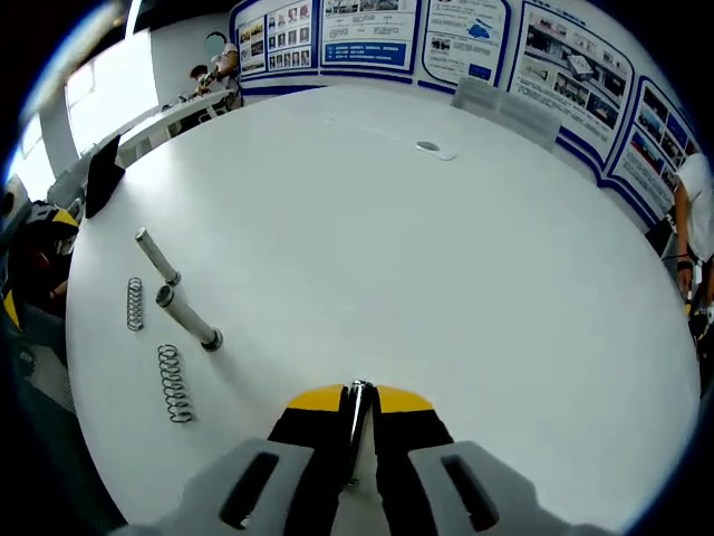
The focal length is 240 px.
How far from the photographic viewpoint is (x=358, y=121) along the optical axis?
40.9 cm

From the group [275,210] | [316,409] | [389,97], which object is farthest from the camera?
[389,97]

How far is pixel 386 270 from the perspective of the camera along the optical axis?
174 millimetres

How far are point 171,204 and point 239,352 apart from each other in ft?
0.801

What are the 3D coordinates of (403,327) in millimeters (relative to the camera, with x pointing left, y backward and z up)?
(-27, -147, -34)

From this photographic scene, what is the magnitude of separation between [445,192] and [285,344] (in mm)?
231

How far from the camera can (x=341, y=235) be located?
0.195m

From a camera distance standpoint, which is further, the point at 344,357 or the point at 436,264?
the point at 436,264

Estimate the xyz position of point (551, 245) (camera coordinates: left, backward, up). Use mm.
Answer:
(-229, -214, 37)

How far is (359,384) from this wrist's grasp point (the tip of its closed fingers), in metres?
0.010

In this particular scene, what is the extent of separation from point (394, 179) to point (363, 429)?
0.818 feet

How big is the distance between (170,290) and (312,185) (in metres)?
0.191

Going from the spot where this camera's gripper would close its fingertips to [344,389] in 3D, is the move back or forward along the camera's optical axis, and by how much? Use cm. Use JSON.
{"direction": "back", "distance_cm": 2.6}

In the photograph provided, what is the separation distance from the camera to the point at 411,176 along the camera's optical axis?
265 millimetres

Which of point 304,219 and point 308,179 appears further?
point 308,179

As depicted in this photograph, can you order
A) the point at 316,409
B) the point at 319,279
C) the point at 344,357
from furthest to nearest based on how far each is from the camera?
the point at 319,279, the point at 344,357, the point at 316,409

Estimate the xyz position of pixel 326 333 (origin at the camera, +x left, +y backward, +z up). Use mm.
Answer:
(22, -142, -36)

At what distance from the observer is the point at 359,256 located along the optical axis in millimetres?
182

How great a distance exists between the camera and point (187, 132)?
460 millimetres

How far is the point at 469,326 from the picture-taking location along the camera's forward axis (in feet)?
0.487

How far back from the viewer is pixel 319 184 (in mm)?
242

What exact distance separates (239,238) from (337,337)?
128 mm

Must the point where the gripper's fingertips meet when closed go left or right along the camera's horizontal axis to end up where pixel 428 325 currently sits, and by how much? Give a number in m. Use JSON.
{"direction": "right", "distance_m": 0.040}

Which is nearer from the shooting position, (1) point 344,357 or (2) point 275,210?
(1) point 344,357

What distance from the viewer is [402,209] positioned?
0.222 meters

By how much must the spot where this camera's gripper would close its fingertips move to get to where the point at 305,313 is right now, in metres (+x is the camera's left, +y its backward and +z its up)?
(0.041, -0.024, 0.037)
